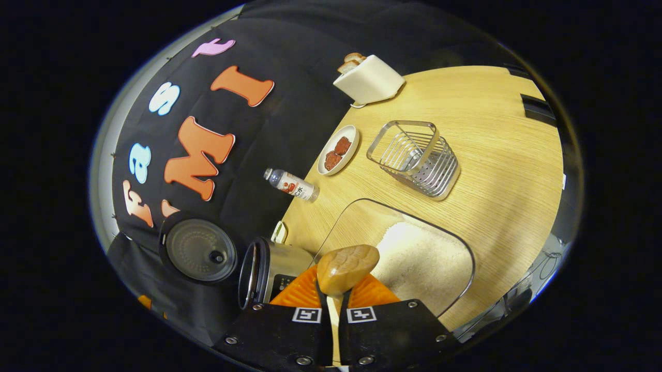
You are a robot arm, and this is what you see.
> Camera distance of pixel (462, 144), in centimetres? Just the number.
19.2
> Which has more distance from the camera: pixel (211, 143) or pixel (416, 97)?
pixel (211, 143)
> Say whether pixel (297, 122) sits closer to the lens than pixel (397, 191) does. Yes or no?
no
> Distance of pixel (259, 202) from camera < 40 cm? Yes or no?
no
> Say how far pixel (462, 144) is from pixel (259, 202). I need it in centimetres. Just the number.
81.5
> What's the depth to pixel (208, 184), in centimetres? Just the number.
61.7
